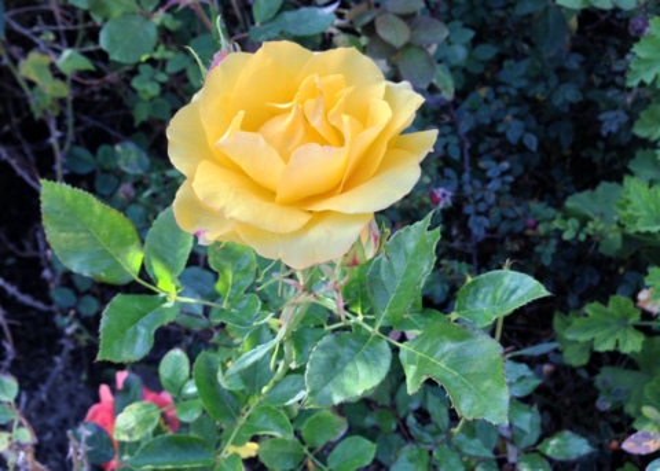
[request] Which of the yellow rose and the green stem at (259, 398) is at the front, depth-wise?
[reply] The yellow rose
[request] Before I do anything, I need to know how wide the yellow rose is. (in inches)
[reply] Around 3.8 in
